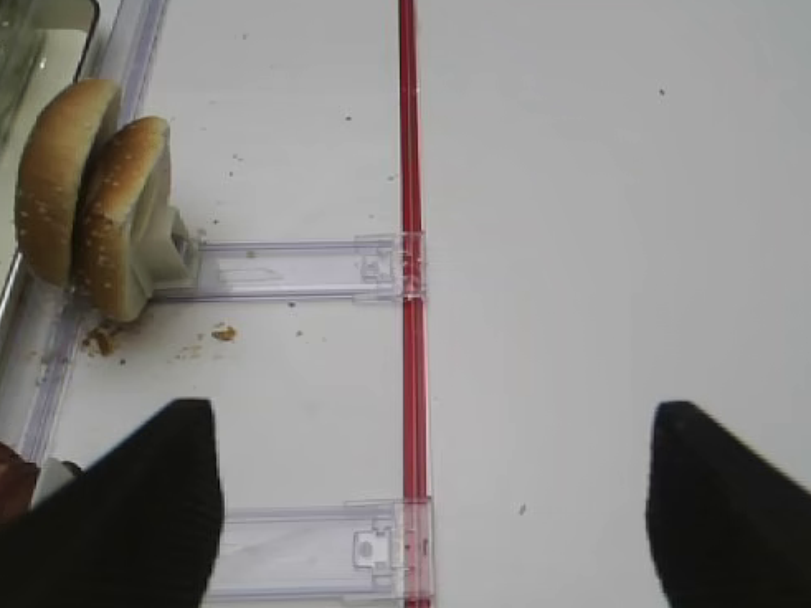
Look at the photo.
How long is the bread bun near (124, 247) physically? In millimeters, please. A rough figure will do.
roughly 86 millimetres
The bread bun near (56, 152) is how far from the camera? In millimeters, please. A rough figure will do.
roughly 313 millimetres
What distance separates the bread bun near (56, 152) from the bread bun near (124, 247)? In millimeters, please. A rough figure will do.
roughly 45 millimetres
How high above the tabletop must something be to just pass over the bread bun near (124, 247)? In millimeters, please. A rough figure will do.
roughly 86 millimetres
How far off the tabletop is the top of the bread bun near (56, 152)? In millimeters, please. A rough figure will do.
roughly 109 millimetres
